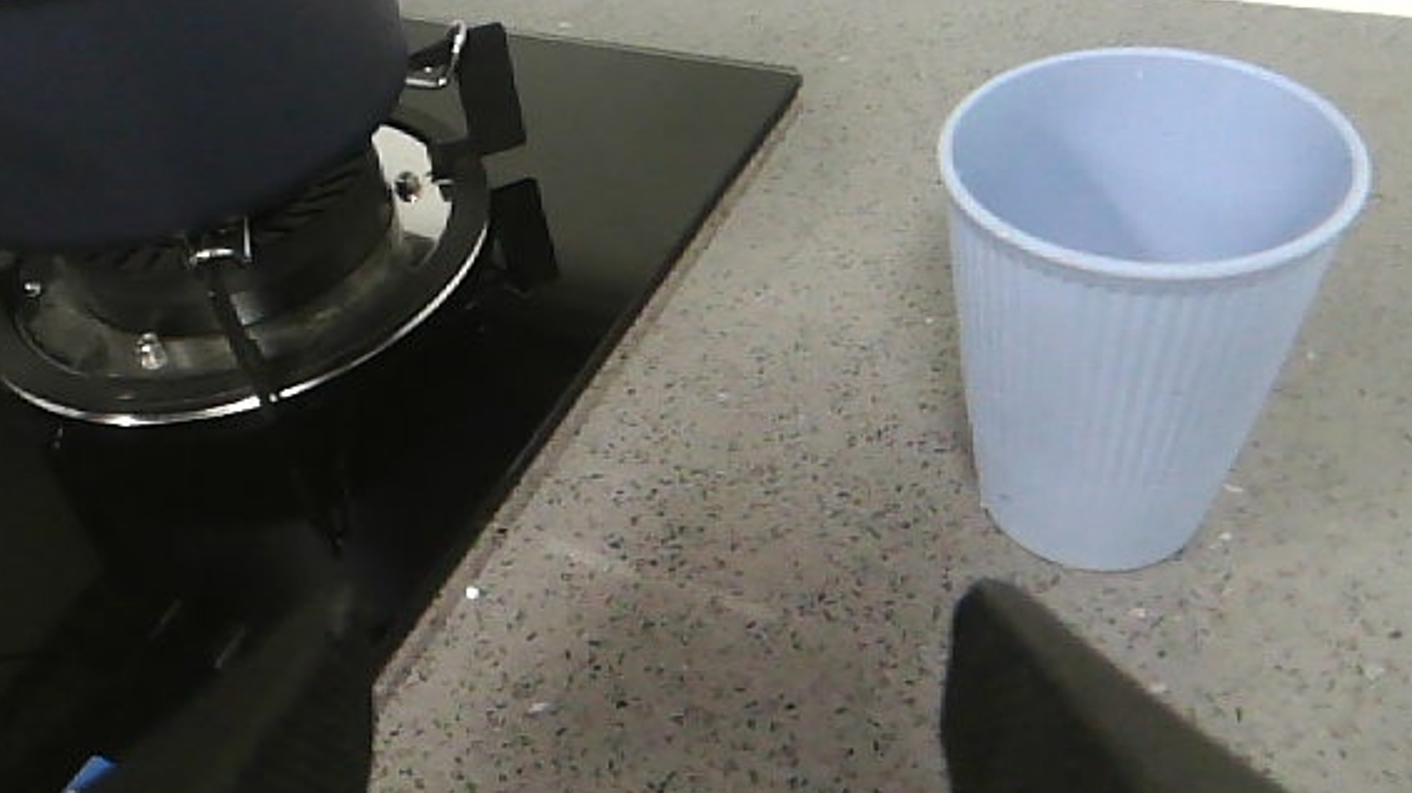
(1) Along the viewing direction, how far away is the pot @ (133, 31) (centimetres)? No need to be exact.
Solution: 30 centimetres.
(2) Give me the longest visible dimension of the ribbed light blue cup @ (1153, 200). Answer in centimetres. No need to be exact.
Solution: 12 centimetres.
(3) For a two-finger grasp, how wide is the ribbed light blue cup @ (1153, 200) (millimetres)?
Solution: 74 millimetres.
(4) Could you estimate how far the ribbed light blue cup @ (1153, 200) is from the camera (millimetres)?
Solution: 287 millimetres.
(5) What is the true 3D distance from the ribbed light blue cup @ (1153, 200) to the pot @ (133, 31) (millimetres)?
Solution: 247 millimetres.
